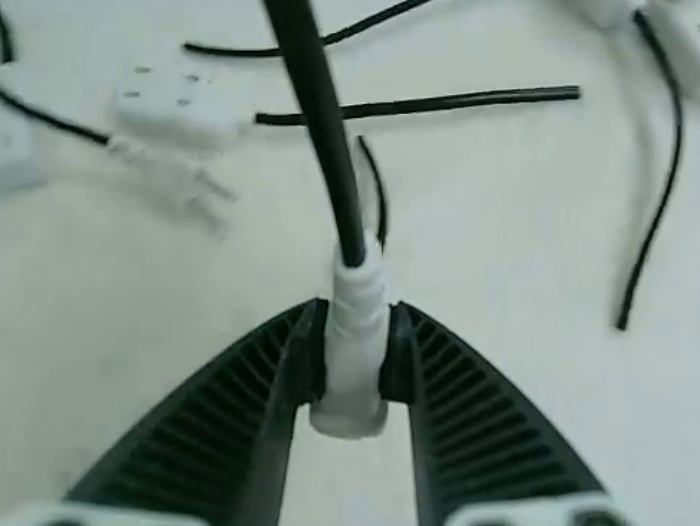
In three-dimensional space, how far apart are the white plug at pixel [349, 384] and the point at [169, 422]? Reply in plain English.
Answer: Around 1.6 inches, point to point.
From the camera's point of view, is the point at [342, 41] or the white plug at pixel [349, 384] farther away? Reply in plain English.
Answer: Farther: the point at [342, 41]
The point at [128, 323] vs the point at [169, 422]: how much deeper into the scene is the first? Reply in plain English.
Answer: Estimated 5.9 inches.
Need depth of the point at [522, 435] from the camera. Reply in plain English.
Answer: I'd estimate 3.7 inches.
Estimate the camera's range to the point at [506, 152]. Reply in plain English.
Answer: The depth is 10.0 inches.
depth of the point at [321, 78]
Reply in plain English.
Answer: 3.2 inches from the camera.
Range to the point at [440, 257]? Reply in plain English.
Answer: 9.6 inches, roughly.
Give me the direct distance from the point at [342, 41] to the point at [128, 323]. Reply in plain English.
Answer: It's about 5.8 inches.
